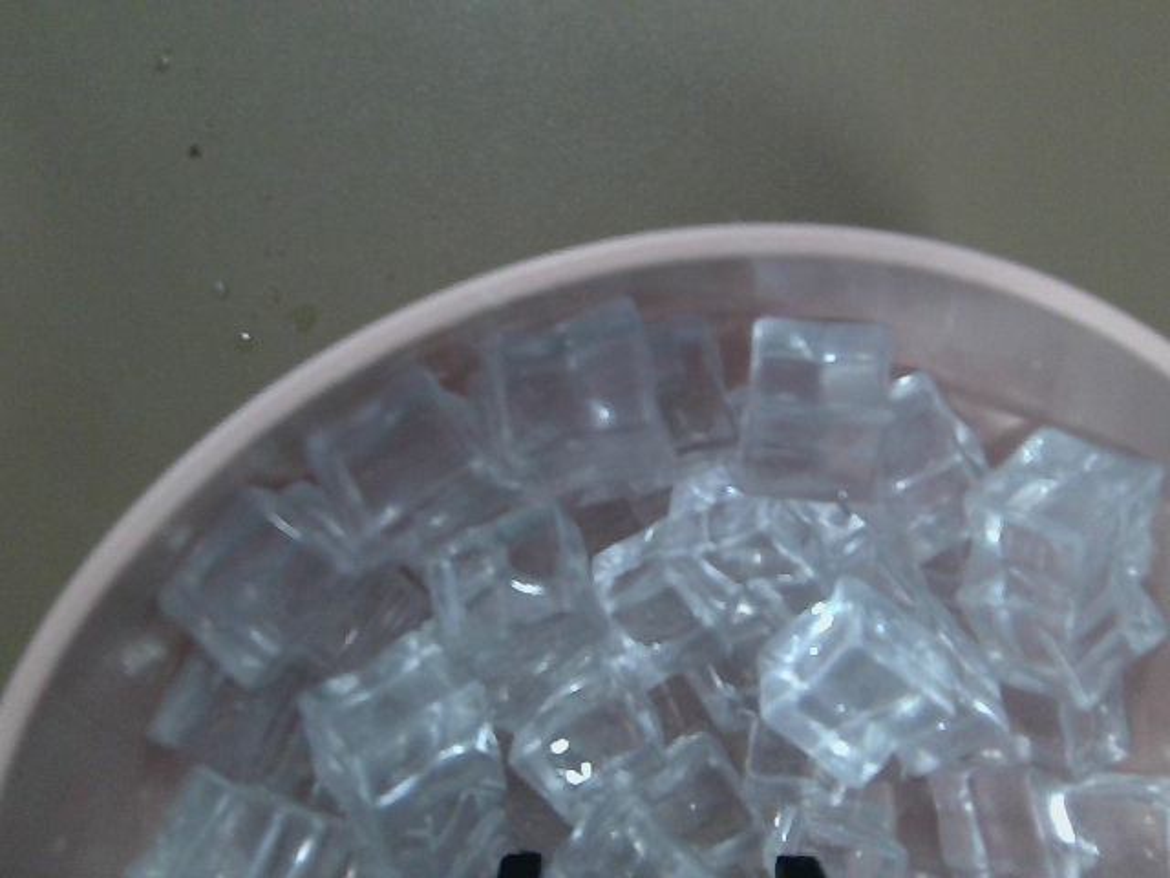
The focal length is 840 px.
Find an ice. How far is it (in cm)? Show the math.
Location: (225, 827)
Opposite edges: (163, 823), (340, 823)
Apparent span = 340 - 163 = 177 px
Physical span: about 2.8 cm
Depth = focal length * physical span / apparent span = 840 * 2.8 / 177 = 13.3 cm
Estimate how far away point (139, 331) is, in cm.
18.2
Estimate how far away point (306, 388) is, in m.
0.10
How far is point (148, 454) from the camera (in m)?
0.19
